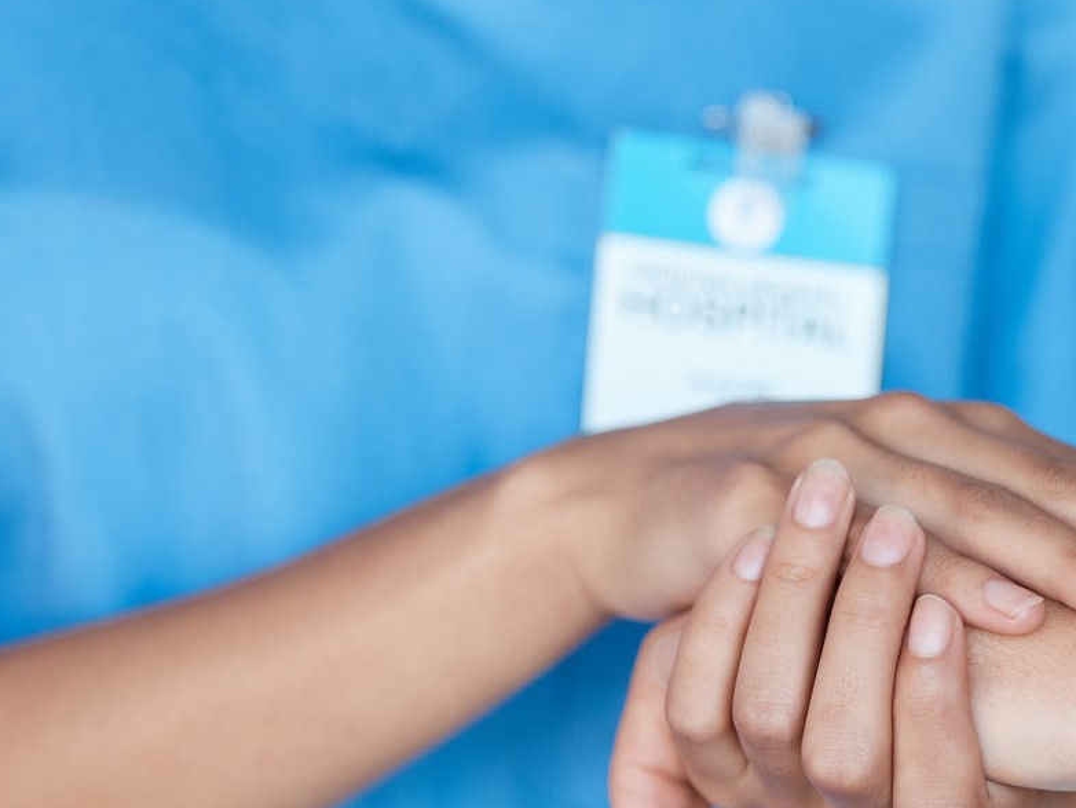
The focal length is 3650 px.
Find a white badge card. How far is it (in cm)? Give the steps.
Position in the image: (734, 280)
Opposite edges: (592, 326), (892, 226)
Apparent size = √((892 − 592)² + (326 − 226)²) = 316 px
Physical size ≈ 7.0 cm
Depth = focal length × physical size ÷ apparent size = 3650 × 7.0 ÷ 316 = 80.9 cm
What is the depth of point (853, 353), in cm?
80.8
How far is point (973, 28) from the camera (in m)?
0.83
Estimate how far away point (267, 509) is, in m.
0.78
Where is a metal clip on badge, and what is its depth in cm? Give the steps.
Position in the image: (758, 168)
Opposite edges: (742, 251), (773, 94)
Apparent size = √((773 − 742)² + (251 − 94)²) = 160 px
Physical size ≈ 3.5 cm
Depth = focal length × physical size ÷ apparent size = 3650 × 3.5 ÷ 160 = 79.8 cm
